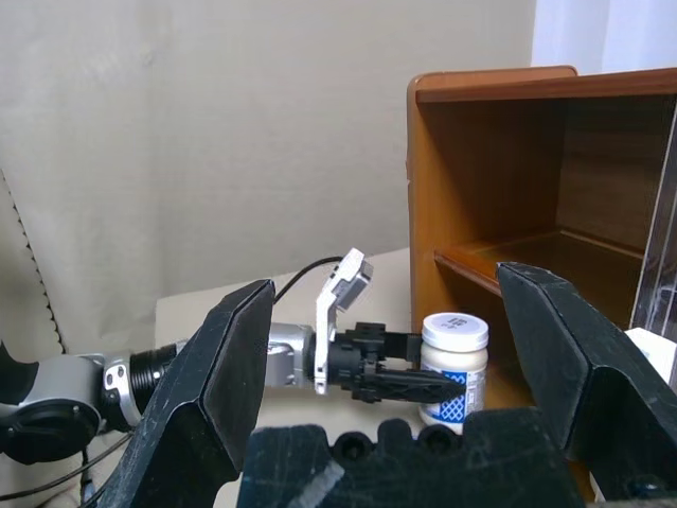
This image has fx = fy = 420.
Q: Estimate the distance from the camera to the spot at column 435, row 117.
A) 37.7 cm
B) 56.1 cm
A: A
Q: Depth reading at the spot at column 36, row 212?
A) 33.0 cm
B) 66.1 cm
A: B
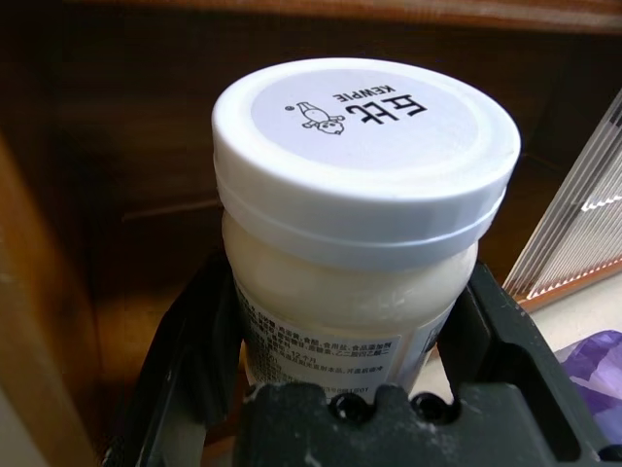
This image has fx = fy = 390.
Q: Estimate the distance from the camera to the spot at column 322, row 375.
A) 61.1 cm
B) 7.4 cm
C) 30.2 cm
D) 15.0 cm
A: B
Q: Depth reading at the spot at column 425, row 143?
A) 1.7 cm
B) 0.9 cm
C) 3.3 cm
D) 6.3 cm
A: D
